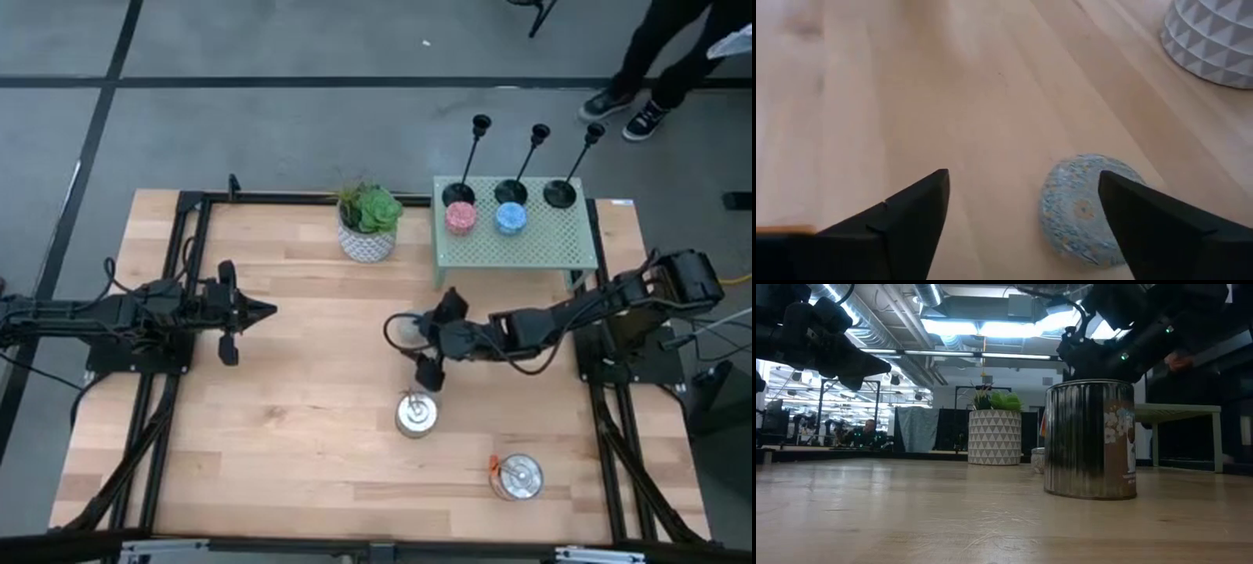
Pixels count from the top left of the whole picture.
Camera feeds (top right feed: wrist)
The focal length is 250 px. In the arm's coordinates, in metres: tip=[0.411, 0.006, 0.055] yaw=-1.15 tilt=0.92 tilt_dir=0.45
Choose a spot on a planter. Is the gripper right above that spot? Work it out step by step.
Planter: at (1214, 39)
Going straight down, the gripper lands at: (1023, 223)
Offset right in the picture ≈ 0.161 m
Offset up in the picture ≈ 0.134 m
Picture right, in the arm's axes = (cos(yaw), sin(yaw)) = (cos(-1.15), sin(-1.15)) = (0.408, -0.913)
Picture up, in the arm's axes = (-sin(yaw), cos(yaw)) = (0.913, 0.408)
Move = offset right × picture right + offset up × picture up = 0.161 × (0.408, -0.913) + 0.134 × (0.913, 0.408) = (0.188, -0.092) m
Target = tip + move = (0.411, 0.006) + (0.188, -0.092) = (0.599, -0.086) m
Distance to move = √(0.188² + (-0.092)²) = 0.209 m
Lined up (within 0.02 m)? 0.209 ≥ 0.02, so no
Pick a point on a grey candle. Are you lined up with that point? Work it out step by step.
Grey candle: at (1086, 209)
Going straight down, the gripper lands at: (1023, 223)
Offset right in the picture ≈ 0.033 m
Offset up in the picture ≈ -0.002 m
Picture right, in the arm's axes = (cos(yaw), sin(yaw)) = (cos(-1.15), sin(-1.15)) = (0.408, -0.913)
Picture up, in the arm's axes = (-sin(yaw), cos(yaw)) = (0.913, 0.408)
Move = offset right × picture right + offset up × picture up = 0.033 × (0.408, -0.913) + (-0.002) × (0.913, 0.408) = (0.012, -0.031) m
Target = tip + move = (0.411, 0.006) + (0.012, -0.031) = (0.423, -0.025) m
Distance to move = √(0.012² + (-0.031)²) = 0.033 m
Lined up (within 0.02 m)? 0.033 ≥ 0.02, so no
